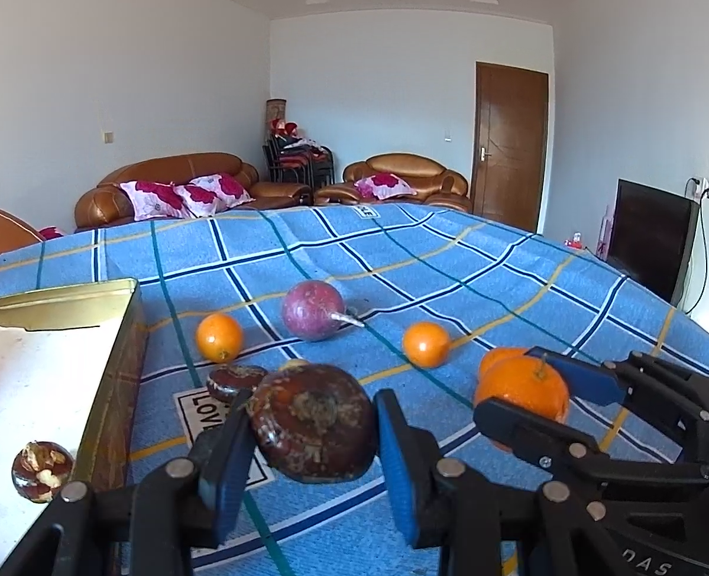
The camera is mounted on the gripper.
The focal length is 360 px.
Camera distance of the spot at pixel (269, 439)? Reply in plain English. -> The distance from the camera to the spot at pixel (269, 439) is 89 mm.
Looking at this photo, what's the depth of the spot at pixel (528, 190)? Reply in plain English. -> The camera is separated from the spot at pixel (528, 190) by 3848 mm.
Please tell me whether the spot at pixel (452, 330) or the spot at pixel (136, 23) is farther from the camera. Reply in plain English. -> In this photo, of the spot at pixel (452, 330) and the spot at pixel (136, 23), the more distant one is the spot at pixel (136, 23).
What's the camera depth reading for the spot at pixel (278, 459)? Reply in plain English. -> Seen from the camera, the spot at pixel (278, 459) lies at a depth of 88 mm.
